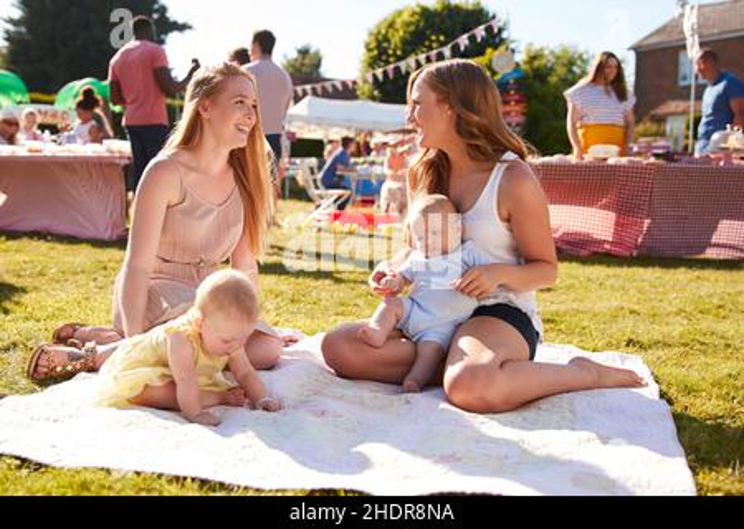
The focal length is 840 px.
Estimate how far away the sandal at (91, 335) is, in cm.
366.8
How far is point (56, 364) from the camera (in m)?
3.373
